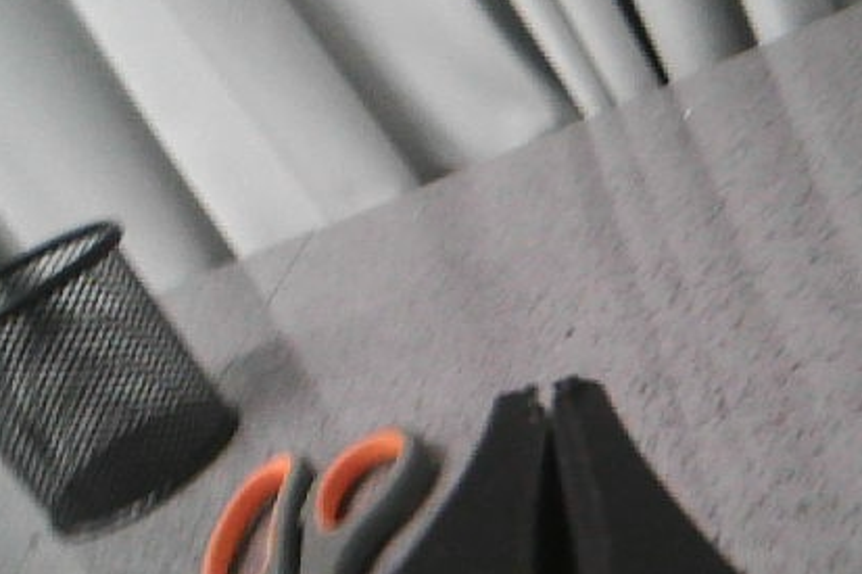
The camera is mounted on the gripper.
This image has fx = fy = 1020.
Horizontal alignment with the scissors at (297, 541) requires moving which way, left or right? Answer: Hmm, left.
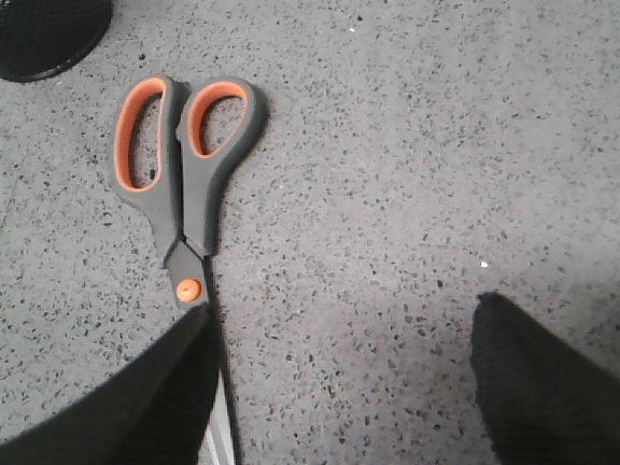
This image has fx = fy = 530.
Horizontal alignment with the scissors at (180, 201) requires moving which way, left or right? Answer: Hmm, left.
